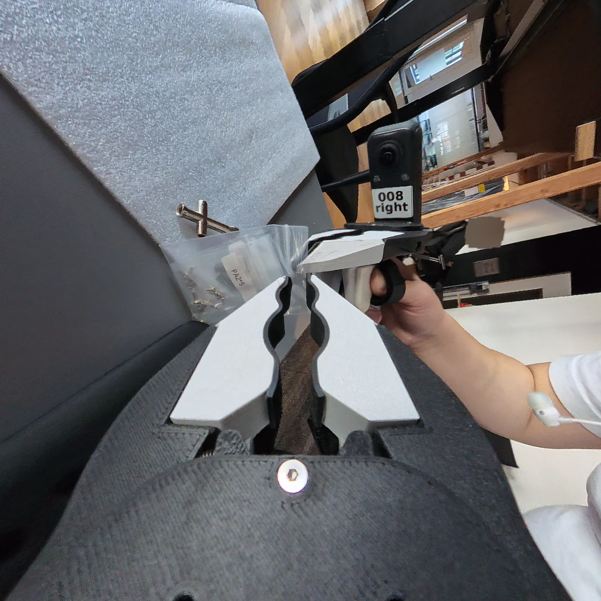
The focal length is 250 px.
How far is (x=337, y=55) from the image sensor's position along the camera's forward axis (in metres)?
0.59

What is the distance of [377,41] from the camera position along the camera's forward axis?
1.795 feet

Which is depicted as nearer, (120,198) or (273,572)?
(273,572)

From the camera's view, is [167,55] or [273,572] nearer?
[273,572]

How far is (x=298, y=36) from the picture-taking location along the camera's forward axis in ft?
6.98

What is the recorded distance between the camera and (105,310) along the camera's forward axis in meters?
0.13

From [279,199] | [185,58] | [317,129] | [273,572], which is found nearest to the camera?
[273,572]

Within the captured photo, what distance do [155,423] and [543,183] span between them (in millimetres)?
3894

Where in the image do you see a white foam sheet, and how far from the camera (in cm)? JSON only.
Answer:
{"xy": [146, 114], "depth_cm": 16.0}

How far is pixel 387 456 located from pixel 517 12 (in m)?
1.43

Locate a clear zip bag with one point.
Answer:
(234,260)

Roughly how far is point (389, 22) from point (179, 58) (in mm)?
591

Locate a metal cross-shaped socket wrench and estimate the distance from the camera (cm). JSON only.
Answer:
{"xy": [203, 219], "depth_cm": 17.5}

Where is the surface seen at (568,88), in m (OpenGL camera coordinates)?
(0.618, 0.488, -0.581)

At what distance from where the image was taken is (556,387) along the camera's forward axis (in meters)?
0.28

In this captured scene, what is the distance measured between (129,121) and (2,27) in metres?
0.05

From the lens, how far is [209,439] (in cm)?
6.1

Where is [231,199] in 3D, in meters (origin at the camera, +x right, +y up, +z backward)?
(-0.058, 0.084, -0.211)

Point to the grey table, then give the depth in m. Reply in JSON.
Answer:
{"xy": [65, 227], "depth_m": 0.120}

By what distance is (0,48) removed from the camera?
110 millimetres

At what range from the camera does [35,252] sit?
0.364 feet
